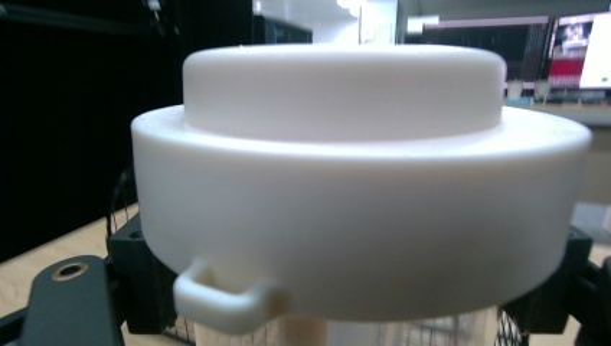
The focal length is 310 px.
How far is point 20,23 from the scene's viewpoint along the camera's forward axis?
0.913 m

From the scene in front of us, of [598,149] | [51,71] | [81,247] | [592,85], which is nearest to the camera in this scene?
[81,247]

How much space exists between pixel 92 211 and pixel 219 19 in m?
0.947

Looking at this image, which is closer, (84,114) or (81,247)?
(81,247)

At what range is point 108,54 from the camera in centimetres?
117.1

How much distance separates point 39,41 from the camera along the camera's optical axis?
0.963 meters

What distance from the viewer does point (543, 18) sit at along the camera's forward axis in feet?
5.190

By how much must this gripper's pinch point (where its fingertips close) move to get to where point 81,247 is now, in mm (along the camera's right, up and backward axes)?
(-336, -102, -342)

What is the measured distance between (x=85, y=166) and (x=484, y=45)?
1.990m

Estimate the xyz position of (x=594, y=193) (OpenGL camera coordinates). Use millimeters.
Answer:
(1270, -93, -1363)

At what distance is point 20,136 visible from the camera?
0.963m

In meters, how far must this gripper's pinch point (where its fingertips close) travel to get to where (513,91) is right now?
1.898

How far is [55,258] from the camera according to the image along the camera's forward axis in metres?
0.426

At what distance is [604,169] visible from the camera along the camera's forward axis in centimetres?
132.5

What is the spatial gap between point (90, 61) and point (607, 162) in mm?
2090

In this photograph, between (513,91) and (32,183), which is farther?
(513,91)

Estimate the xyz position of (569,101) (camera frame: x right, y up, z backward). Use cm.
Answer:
(121.8, 32.7, -142.6)

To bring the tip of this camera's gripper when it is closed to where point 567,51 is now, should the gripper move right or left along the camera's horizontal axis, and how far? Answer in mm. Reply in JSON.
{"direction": "right", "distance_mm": 1309}

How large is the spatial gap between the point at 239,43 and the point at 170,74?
0.367 meters

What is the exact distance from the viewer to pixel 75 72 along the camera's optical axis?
3.536ft

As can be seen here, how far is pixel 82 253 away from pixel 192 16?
126.6 cm

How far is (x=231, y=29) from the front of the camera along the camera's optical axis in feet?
4.437

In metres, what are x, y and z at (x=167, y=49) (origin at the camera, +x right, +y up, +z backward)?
(-0.610, 0.549, -1.390)

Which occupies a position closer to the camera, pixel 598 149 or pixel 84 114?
pixel 84 114

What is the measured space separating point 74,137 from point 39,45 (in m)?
0.307

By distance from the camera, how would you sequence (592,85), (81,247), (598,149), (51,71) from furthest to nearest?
1. (592,85)
2. (598,149)
3. (51,71)
4. (81,247)

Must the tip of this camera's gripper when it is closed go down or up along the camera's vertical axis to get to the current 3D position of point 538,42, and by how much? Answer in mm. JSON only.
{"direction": "up", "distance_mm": 682}
